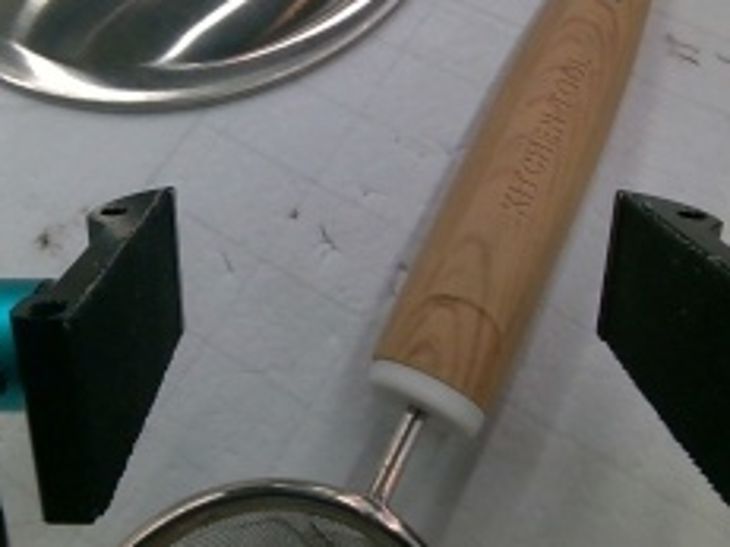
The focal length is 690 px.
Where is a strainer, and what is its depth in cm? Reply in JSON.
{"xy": [257, 529], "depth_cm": 11.2}
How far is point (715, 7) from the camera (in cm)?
16.1
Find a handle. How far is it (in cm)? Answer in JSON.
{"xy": [466, 301], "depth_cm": 11.4}
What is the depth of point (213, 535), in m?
0.112
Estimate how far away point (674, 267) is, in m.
0.077
